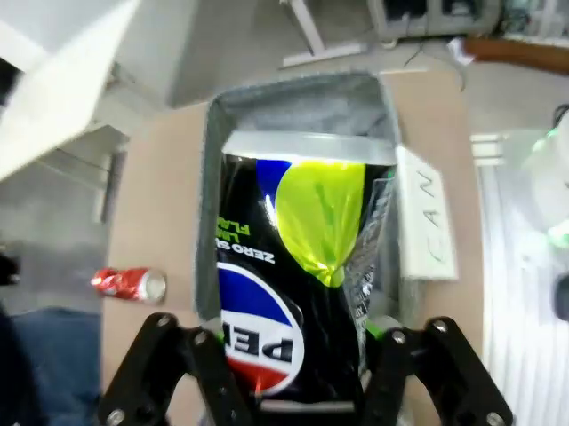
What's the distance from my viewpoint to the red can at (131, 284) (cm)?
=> 43.9 centimetres.
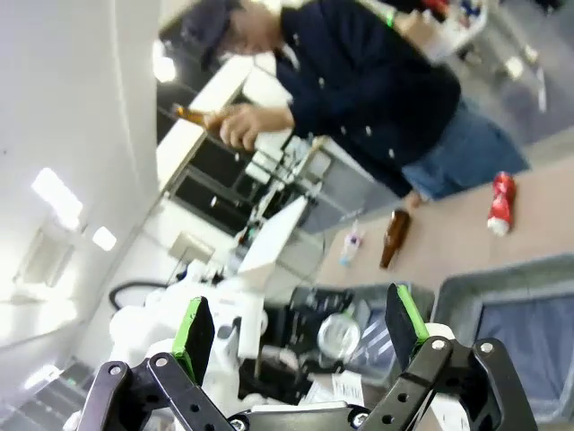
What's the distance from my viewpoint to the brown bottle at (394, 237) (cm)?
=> 91.2 centimetres.
